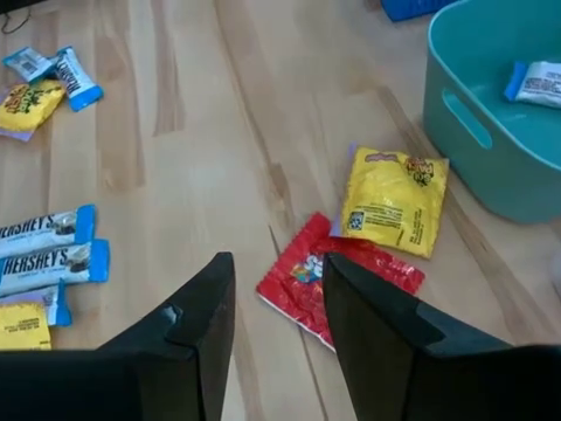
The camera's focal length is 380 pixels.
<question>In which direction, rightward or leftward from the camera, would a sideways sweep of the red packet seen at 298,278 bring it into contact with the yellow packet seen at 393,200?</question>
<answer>rightward</answer>
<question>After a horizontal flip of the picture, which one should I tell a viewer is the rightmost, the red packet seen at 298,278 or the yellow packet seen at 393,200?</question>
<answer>the red packet</answer>
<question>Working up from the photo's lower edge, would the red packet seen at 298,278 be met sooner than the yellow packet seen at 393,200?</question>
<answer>yes</answer>
